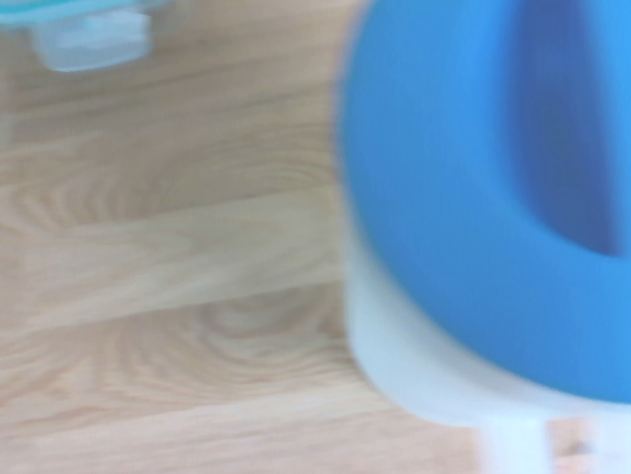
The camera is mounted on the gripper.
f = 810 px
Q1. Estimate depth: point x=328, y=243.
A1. About 41.1 centimeters from the camera.

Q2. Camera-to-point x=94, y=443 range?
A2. Point x=94, y=443 sits about 38.4 centimeters away.

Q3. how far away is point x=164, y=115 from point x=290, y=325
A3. Straight line: 13.1 centimeters.

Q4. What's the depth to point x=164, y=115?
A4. Its depth is about 43.0 centimeters.

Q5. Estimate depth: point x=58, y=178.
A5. I'd estimate 42.1 centimeters.

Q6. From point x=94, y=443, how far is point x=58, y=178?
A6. Estimated: 13.7 centimeters.

